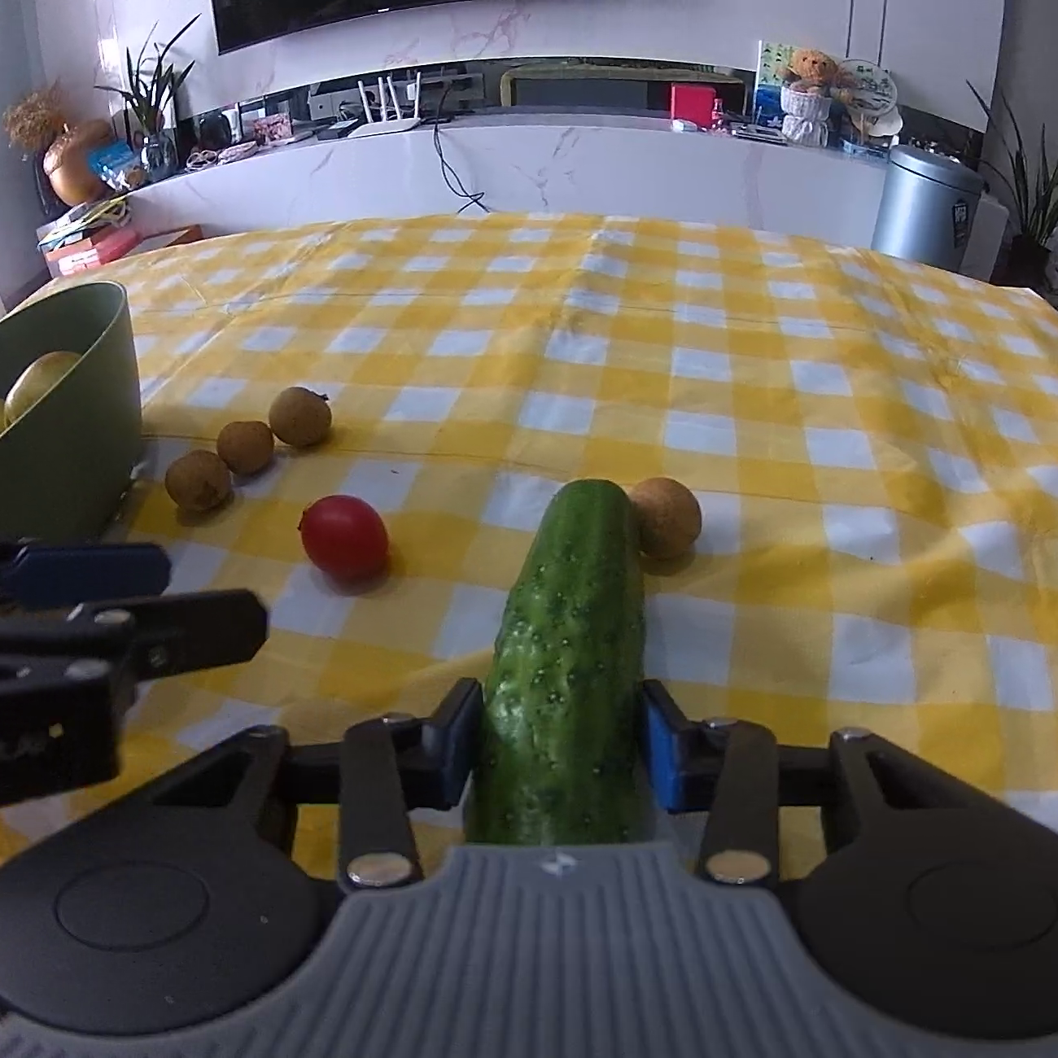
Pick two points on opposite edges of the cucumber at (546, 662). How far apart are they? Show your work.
Actual size ≈ 3.3 cm
Opposite edges: (492, 662), (641, 663)
Size in the image = √((641 − 492)² + (663 − 662)²) = 149 px
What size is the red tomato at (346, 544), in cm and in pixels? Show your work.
Actual size ≈ 3.0 cm
Opposite edges: (330, 496), (358, 579)
Size in the image = √((358 − 330)² + (579 − 496)²) = 88 px
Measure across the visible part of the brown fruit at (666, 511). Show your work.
Actual size ≈ 2.7 cm
Opposite edges: (659, 477), (677, 556)
Size in the image = √((677 − 659)² + (556 − 477)²) = 81 px
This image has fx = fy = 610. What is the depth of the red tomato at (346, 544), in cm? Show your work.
Depth = focal length × actual size / size in the image = 610 × 3.0 / 88 = 20.8 cm
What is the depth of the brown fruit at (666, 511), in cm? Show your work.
Depth = focal length × actual size / size in the image = 610 × 2.7 / 81 = 20.3 cm
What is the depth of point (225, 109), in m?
1.51
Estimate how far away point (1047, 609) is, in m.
0.18
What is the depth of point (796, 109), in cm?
126.8
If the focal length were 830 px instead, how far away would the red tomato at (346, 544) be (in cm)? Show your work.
Depth = focal length × actual size / size in the image = 830 × 3.0 / 88 = 28.3 cm
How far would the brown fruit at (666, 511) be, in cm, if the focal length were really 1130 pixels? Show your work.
Depth = focal length × actual size / size in the image = 1130 × 2.7 / 81 = 37.7 cm
